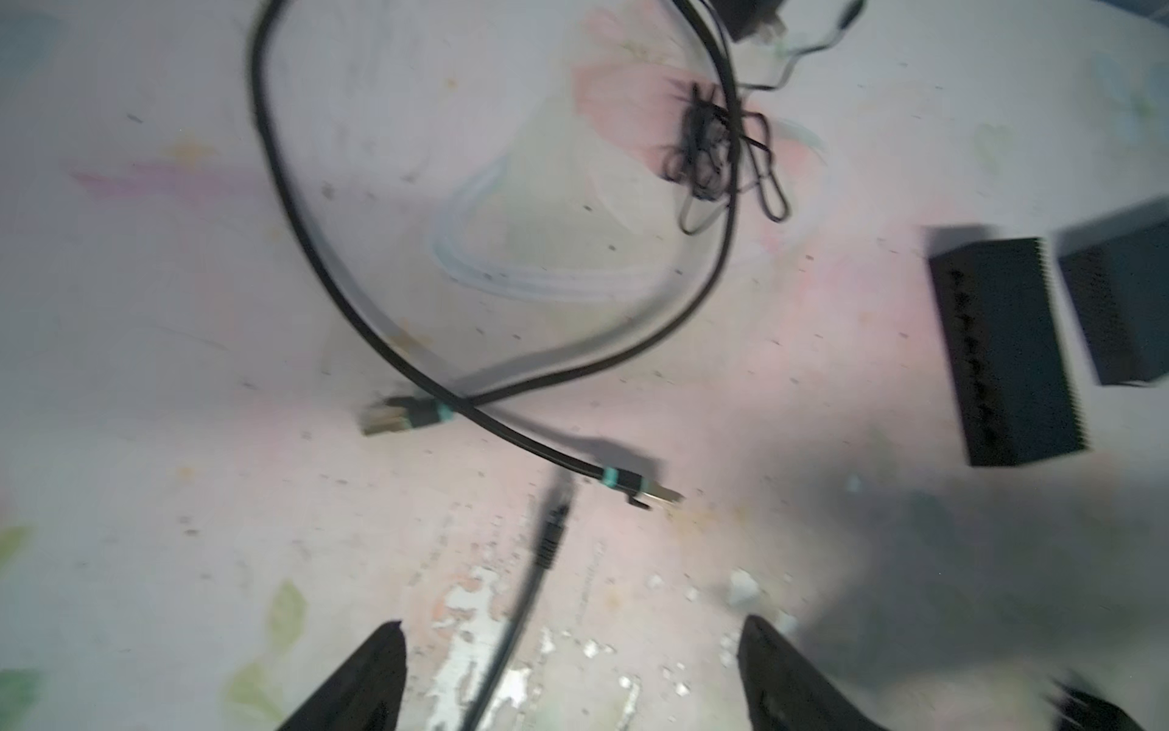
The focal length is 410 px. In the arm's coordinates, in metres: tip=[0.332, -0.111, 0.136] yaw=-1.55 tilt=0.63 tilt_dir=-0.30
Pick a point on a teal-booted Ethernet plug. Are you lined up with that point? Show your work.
Teal-booted Ethernet plug: pixel (403, 412)
Where the gripper would land, going straight down: (509, 533)
Gap right in the image ~ -0.054 m
Gap up in the image ~ 0.058 m
Image right, in the arm's axes = (cos(yaw), sin(yaw)) = (cos(-1.55), sin(-1.55)) = (0.021, -1.000)
Image up, in the arm's axes = (-sin(yaw), cos(yaw)) = (1.000, 0.021)
Move = gap right * image right + gap up * image up = -0.054 * (0.021, -1.000) + 0.058 * (1.000, 0.021) = (0.057, 0.055) m
New position = tip + move = (0.332, -0.111) + (0.057, 0.055) = (0.389, -0.056) m
Length of the move = sqrt(0.057**2 + 0.055**2) = 0.079 m
Lined up (within 0.02 m)? 0.079 >= 0.02, so no
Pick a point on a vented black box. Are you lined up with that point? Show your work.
Vented black box: pixel (1020, 420)
Where the gripper would land, going straight down: (509, 533)
Gap right in the image ~ 0.323 m
Gap up in the image ~ 0.059 m
Image right, in the arm's axes = (cos(yaw), sin(yaw)) = (cos(-1.55), sin(-1.55)) = (0.021, -1.000)
Image up, in the arm's axes = (-sin(yaw), cos(yaw)) = (1.000, 0.021)
Move = gap right * image right + gap up * image up = 0.323 * (0.021, -1.000) + 0.059 * (1.000, 0.021) = (0.066, -0.322) m
New position = tip + move = (0.332, -0.111) + (0.066, -0.322) = (0.398, -0.433) m
Length of the move = sqrt(0.066**2 + (-0.322)**2) = 0.329 m
Lined up (within 0.02 m)? 0.329 >= 0.02, so no
